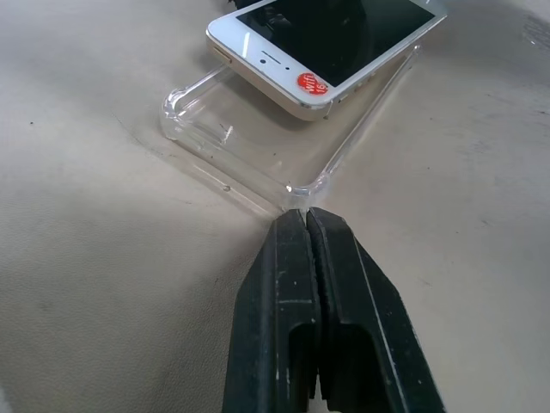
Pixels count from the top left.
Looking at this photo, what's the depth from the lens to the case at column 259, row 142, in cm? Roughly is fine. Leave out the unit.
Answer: 12
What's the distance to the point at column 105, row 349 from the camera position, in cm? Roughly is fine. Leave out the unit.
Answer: 8
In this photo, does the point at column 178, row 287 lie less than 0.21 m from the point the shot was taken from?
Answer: Yes
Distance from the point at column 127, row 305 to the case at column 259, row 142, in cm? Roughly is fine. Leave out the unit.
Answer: 7
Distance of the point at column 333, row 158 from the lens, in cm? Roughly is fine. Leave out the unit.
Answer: 12
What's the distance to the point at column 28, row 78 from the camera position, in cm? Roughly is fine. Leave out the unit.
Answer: 12
